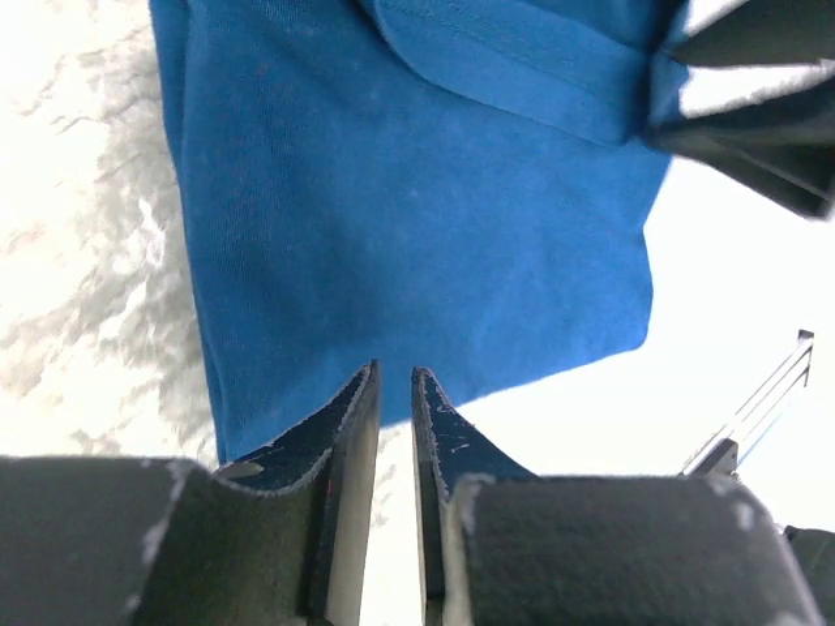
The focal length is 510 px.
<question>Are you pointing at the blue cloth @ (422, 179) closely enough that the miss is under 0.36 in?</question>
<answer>Nope.</answer>
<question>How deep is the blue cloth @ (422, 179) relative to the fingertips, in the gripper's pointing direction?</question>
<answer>Roughly 6.8 cm.</answer>
